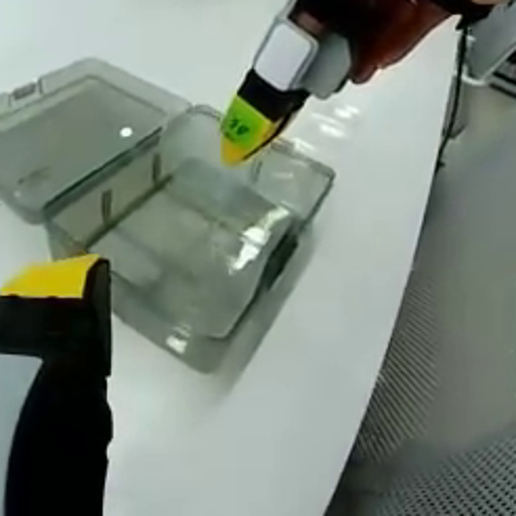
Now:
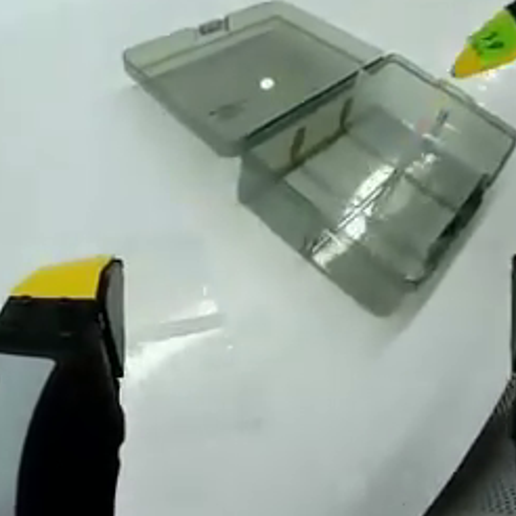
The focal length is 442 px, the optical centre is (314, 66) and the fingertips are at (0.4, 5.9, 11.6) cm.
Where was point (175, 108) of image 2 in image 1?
out of view
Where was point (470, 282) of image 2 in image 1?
[300, 330]
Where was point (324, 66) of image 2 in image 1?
[136, 122]
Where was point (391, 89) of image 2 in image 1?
[198, 140]
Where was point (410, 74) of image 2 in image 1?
[217, 123]
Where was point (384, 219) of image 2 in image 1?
[202, 274]
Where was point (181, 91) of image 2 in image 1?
out of view
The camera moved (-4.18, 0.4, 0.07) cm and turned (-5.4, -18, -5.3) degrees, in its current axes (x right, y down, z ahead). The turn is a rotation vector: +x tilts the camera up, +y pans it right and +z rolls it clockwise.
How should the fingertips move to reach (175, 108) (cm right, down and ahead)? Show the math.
In image 1: out of view, so can't triangulate
Estimated depth ≈ 25.5 cm
Right of the camera ≈ -8.4 cm
Down from the camera ≈ 2.5 cm
Offset = (right, down, depth) − fingertips = (-8.4, 2.5, 25.5) − (0.4, 5.9, 11.6) = (-8.8, -3.4, 13.9) cm
Between the fingers? no
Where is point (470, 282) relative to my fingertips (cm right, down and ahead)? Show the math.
In image 1: (300, 330)
Lens distortion: too large to triangulate
Estimated depth ≈ 23.0 cm
Right of the camera ≈ 9.3 cm
Down from the camera ≈ 12.9 cm
Offset = (right, down, depth) − fingertips = (9.3, 12.9, 23.0) − (0.4, 5.9, 11.6) = (8.9, 7.0, 11.4) cm
Between the fingers? no
